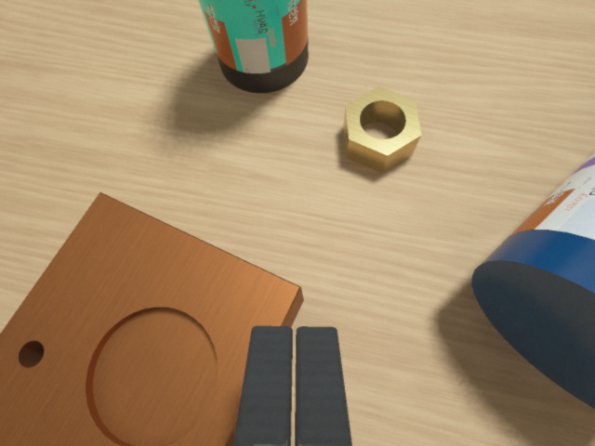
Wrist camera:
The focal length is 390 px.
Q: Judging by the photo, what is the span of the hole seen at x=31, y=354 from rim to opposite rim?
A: Around 0.4 inches.
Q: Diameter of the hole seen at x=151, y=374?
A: Around 1.8 inches.
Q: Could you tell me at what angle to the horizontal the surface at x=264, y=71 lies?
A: Around 89°.
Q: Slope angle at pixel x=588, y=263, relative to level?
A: Around 36°.
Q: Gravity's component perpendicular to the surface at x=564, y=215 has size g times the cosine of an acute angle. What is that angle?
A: Around 58°.
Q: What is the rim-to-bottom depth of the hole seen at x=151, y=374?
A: Around 0.2 inches.
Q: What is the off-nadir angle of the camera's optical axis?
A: Around 20°.
